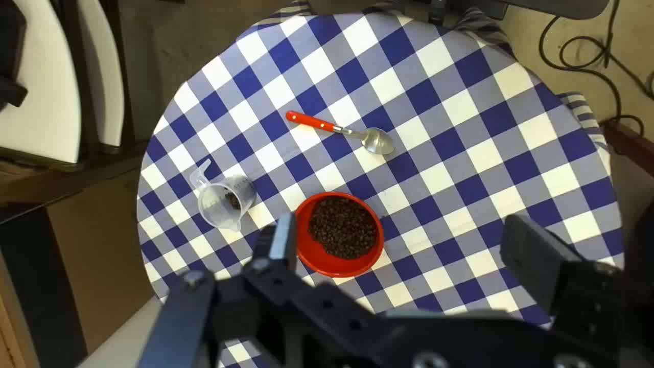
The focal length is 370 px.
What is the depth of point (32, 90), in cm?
97.9
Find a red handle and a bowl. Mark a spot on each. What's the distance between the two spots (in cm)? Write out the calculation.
Red handle: pixel (298, 118), depth ≈ 64.8 cm
Bowl: pixel (332, 266), depth ≈ 68.1 cm
Difference in the image plane ≈ 27.1 cm
Depth difference = 68.1 - 64.8 = 3.3 cm
Distance = √(difference in the image plane² + depth difference²) = √(27.1² + 3.3²) = 27.3 cm
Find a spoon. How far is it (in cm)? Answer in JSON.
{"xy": [375, 138], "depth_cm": 60.8}
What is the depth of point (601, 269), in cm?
11.4
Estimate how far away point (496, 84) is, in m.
0.567
